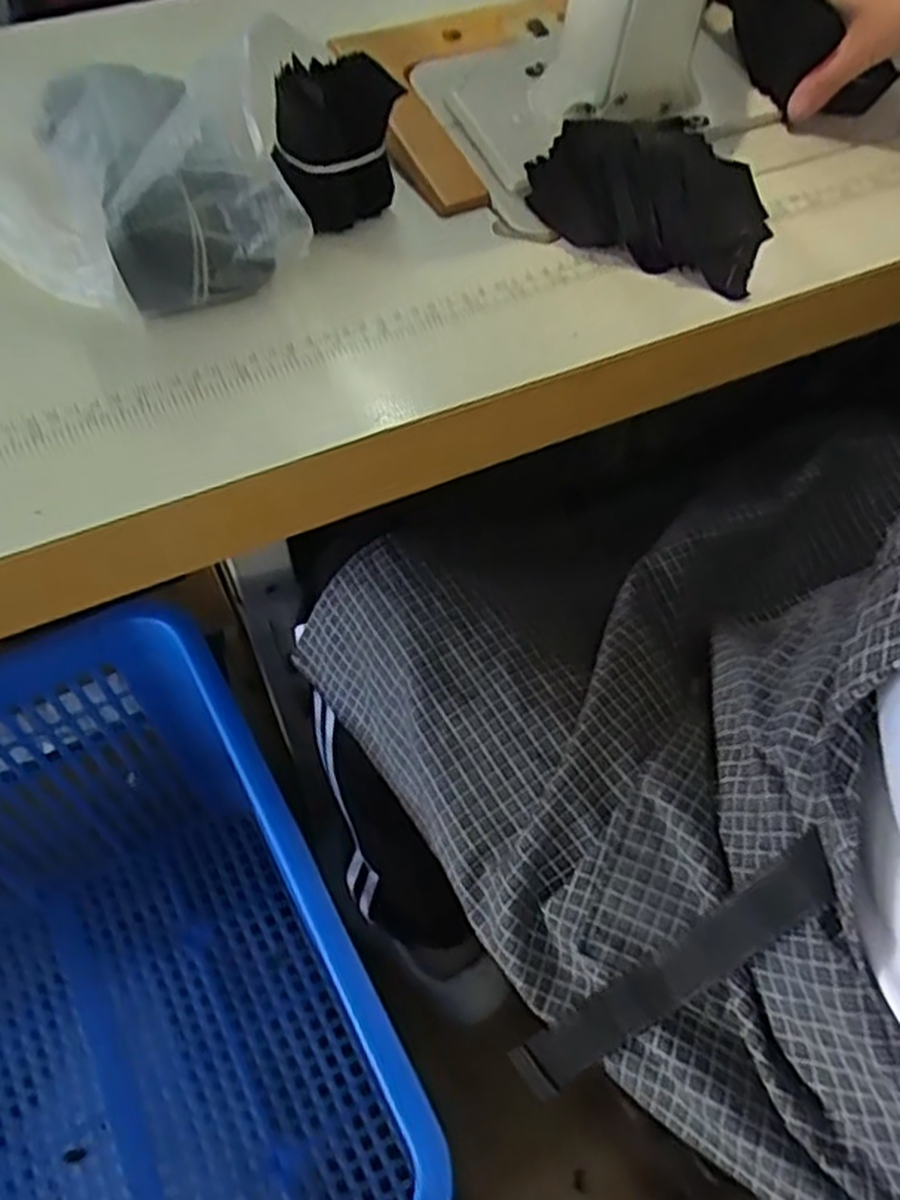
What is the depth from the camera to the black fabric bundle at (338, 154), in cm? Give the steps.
Opposite edges: (338, 57), (338, 233)
True size across the line of sight ≈ 10.0 cm
Size in pixels = 233 - 57 = 176 px
Focal length ≈ 860 px
Depth = focal length * true size / size in pixels = 860 * 10.0 / 176 = 48.9 cm
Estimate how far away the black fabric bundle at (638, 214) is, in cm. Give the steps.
Opposite edges: (536, 158), (766, 240)
True size across the line of sight ≈ 13.6 cm
Size in pixels = sqrt((766 - 536)^2 + (240 - 158)^2) = 244 px
Depth = focal length * true size / size in pixels = 860 * 13.6 / 244 = 47.9 cm
